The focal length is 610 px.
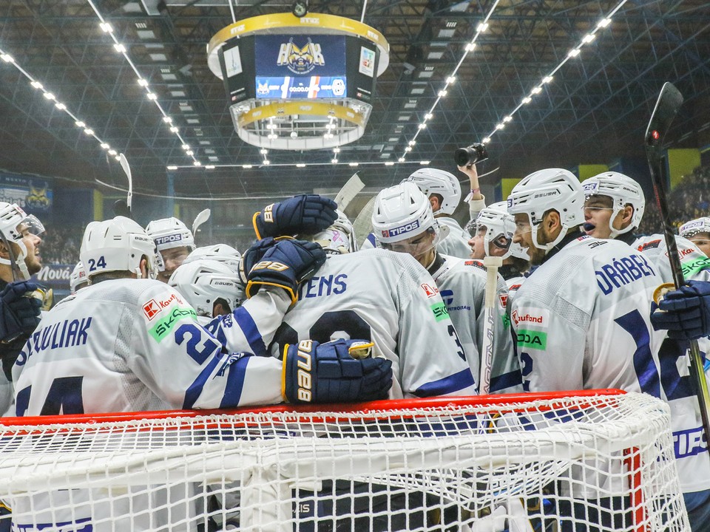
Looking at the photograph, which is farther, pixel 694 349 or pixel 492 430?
pixel 694 349

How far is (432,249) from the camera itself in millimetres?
2055

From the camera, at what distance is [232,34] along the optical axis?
23.0 ft

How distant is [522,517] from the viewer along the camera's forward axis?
988 millimetres

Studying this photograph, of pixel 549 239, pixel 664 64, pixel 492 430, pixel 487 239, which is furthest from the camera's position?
pixel 664 64

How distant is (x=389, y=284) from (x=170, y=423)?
68 cm

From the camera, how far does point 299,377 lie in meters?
1.13

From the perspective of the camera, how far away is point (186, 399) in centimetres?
122

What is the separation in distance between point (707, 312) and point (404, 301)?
78 centimetres

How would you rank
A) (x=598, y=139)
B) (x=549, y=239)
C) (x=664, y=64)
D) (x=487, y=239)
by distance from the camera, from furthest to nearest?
(x=598, y=139)
(x=664, y=64)
(x=487, y=239)
(x=549, y=239)

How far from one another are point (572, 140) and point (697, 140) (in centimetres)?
278

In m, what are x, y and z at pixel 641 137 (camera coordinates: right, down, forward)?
(5.99, -2.68, 12.78)

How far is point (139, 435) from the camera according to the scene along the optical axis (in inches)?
38.9

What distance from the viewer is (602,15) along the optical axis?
387 inches

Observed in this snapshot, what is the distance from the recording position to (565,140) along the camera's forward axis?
14094 mm

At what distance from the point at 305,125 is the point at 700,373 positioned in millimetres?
8100

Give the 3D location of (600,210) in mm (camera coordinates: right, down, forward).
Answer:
(1048, -236, 2613)

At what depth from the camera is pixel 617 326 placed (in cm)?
165

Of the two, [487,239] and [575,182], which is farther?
[487,239]

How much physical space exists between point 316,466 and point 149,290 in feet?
2.32

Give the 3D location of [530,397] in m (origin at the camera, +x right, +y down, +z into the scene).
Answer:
(0.33, 0.25, 1.13)

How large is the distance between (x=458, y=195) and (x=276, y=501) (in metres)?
2.74

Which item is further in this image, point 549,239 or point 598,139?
point 598,139
